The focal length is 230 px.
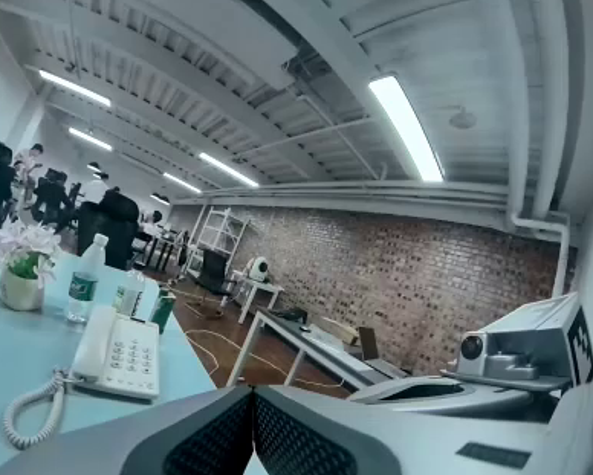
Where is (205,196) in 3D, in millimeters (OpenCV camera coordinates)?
(-2217, -1069, 5446)

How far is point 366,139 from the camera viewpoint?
109.67 inches

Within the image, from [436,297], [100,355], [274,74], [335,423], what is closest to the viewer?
[335,423]

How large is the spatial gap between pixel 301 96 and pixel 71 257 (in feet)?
7.444

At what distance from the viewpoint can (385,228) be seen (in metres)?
3.339

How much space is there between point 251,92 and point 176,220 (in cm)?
361.1

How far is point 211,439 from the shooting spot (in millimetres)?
56

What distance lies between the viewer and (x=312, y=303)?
11.404 feet

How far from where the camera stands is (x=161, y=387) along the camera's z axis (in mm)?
352

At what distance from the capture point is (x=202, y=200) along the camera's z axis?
5.362 meters

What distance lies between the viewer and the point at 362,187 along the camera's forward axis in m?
3.283

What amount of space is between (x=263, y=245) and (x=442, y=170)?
3.463m

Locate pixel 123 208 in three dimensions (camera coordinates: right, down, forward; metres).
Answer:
(-1.197, -0.239, 1.353)

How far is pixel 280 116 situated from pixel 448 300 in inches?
124.11

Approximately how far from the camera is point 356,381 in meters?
1.032

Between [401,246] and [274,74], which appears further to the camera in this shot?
[401,246]

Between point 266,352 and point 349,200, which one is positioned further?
point 349,200

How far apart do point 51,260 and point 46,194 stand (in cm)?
365.0

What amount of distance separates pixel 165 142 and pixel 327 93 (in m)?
4.044

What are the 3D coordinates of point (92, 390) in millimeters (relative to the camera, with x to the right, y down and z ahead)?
(-333, 249, 241)

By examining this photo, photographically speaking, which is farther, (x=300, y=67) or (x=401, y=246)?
(x=401, y=246)

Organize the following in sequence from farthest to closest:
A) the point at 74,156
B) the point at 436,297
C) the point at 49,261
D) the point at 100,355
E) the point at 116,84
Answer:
the point at 74,156
the point at 116,84
the point at 436,297
the point at 49,261
the point at 100,355

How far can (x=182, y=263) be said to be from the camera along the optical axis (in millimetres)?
4701
